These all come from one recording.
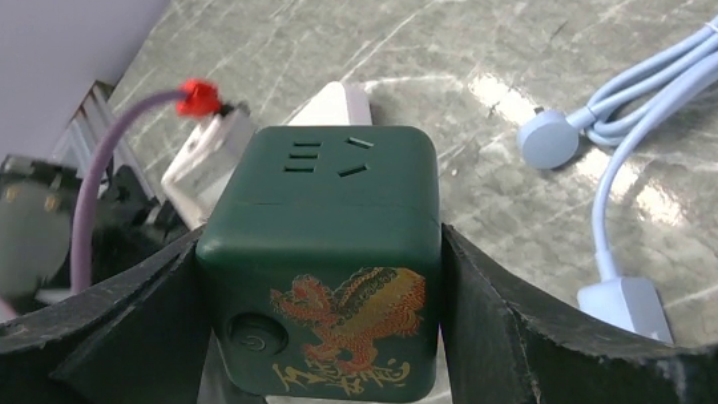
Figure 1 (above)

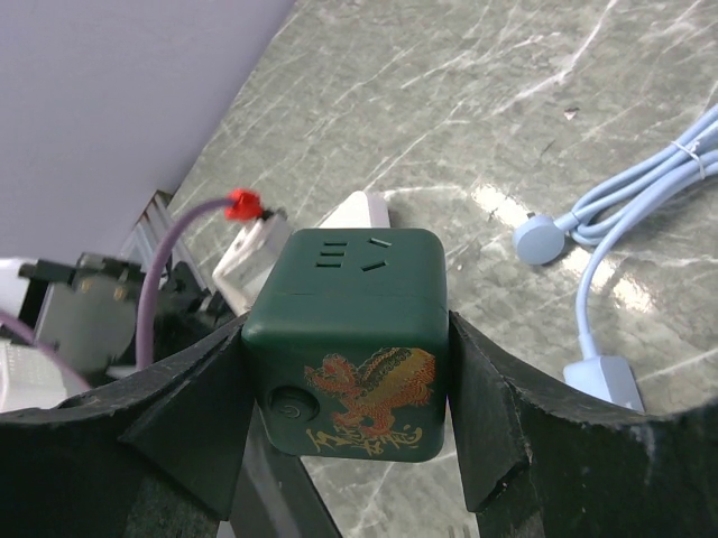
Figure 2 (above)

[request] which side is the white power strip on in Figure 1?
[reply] left
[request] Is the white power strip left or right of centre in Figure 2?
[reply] left
